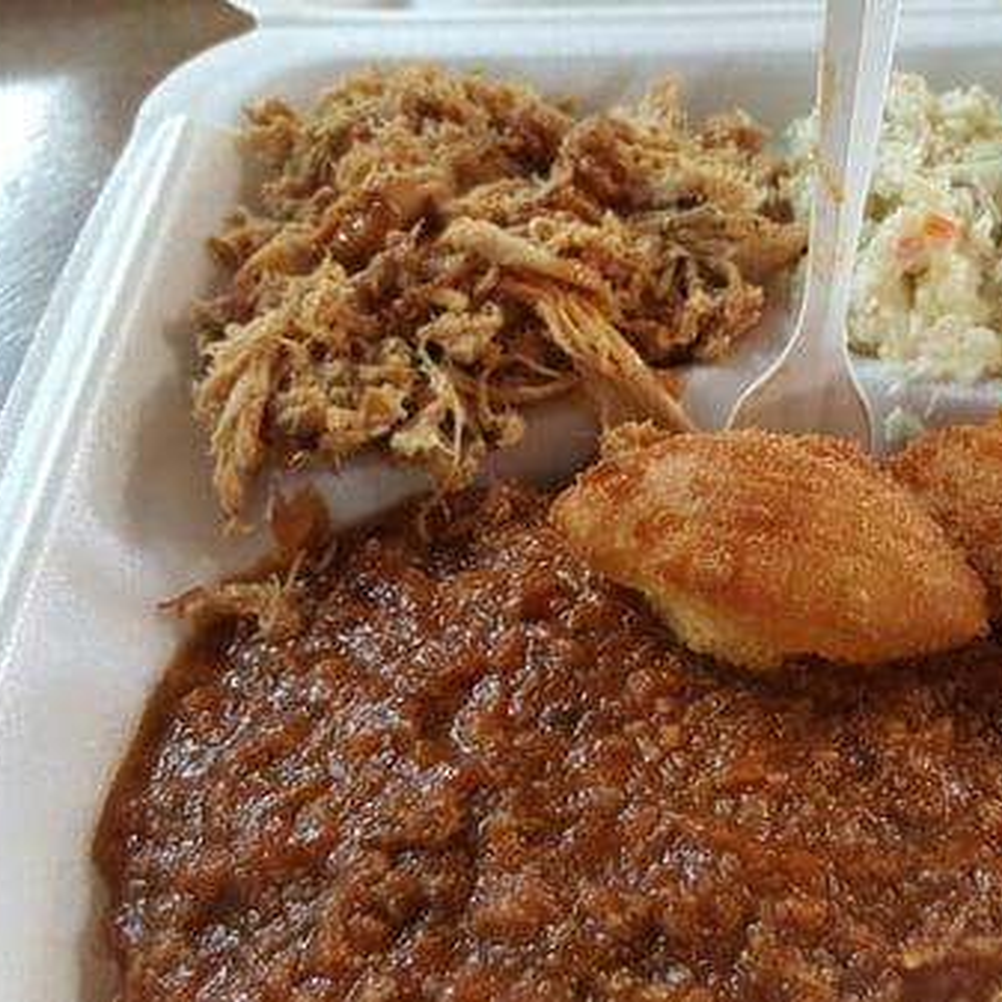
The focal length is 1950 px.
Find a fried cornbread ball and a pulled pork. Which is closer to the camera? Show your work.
Fried cornbread ball: at (774, 548), depth ≈ 28.1 cm
Pulled pork: at (474, 269), depth ≈ 32.2 cm
Compare the depths: 28.1 < 32.2
Closer to the camera: fried cornbread ball
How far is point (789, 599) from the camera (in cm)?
27.8
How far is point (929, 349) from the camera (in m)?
0.331
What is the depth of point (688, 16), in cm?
38.1
